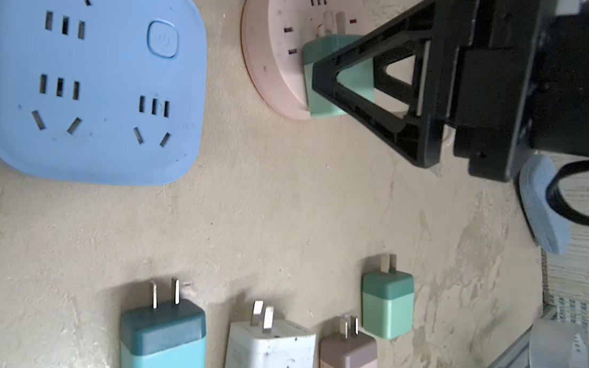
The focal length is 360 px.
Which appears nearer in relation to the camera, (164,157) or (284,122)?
(164,157)

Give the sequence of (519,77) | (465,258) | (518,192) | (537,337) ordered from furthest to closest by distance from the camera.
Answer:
1. (537,337)
2. (518,192)
3. (465,258)
4. (519,77)

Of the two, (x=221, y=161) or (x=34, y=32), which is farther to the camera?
(x=221, y=161)

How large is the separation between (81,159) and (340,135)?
0.196m

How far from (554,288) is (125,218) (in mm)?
738

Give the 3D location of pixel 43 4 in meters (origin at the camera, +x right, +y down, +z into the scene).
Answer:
(-0.095, -0.064, 0.122)

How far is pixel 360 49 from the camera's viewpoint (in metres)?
0.206

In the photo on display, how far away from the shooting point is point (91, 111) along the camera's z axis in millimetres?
135

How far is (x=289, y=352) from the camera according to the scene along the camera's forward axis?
229mm

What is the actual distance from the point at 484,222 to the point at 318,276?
0.291 m

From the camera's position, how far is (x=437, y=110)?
0.531 ft

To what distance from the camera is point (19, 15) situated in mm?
118

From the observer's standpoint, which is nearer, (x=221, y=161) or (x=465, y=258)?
(x=221, y=161)

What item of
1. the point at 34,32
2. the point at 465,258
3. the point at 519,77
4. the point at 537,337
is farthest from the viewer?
the point at 537,337

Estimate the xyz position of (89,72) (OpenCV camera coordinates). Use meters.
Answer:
(-0.084, -0.042, 0.134)

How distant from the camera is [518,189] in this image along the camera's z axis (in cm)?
56.1

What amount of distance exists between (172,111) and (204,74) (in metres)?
0.025

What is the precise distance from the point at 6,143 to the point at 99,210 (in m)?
0.056

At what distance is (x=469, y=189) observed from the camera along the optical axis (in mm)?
450

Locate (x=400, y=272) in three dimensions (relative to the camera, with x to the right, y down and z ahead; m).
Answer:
(0.091, 0.074, 0.342)

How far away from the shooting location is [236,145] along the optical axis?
22.3 cm

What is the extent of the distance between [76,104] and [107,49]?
2.6cm

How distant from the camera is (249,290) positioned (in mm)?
241
